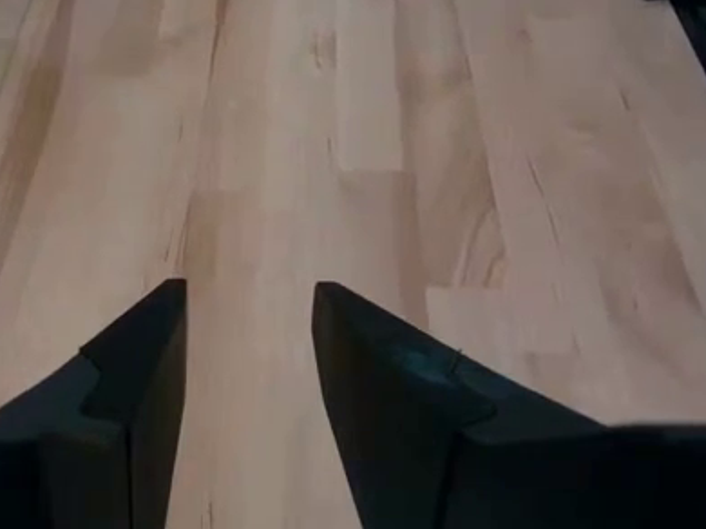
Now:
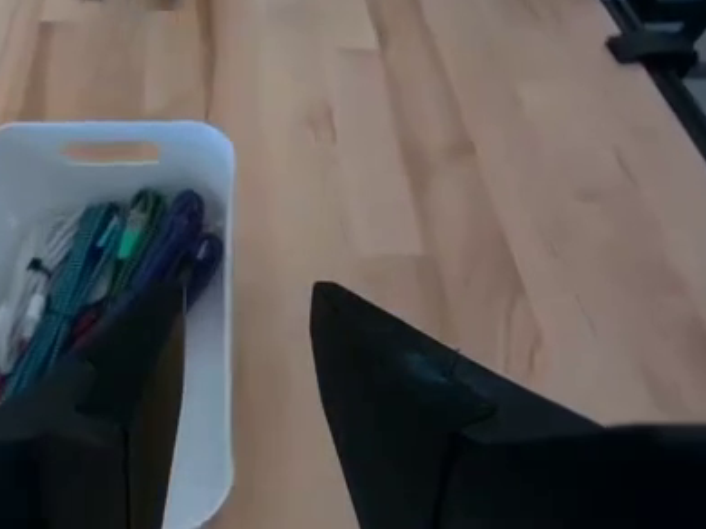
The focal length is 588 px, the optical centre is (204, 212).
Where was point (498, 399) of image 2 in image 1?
on the gripper
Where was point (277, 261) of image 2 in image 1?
[261, 171]
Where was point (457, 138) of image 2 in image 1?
[456, 68]
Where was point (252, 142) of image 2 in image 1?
[254, 66]
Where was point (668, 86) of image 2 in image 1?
[693, 21]
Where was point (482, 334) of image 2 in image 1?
[446, 245]
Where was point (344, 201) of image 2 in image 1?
[333, 122]
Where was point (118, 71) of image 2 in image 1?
[140, 1]
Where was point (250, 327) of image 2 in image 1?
[228, 226]
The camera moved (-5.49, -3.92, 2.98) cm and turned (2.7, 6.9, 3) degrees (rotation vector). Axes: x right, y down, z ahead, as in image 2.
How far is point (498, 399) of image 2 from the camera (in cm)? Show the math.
Match in image 1: it moves with the camera, so can't triangulate
Depth ≈ 6.4 cm
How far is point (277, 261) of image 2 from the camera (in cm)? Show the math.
Match in image 1: (261, 171)
Lens distortion: small
Corrected for the turn = (261, 171) rotated by (-2.7, -6.9, -3) degrees = (188, 198)
Parallax in x = 188 - 277 = -89 px
Pixels from centre = 188 - 204 = -16 px
Depth = (focal length × move right - pixels from centre × move ahead) / parallax = (588 × (-5.49) - (-16) × 2.98) / (-89) = (-3228.12 - (-47.68)) / (-89) = -3180.44 / (-89) = 35.7 cm
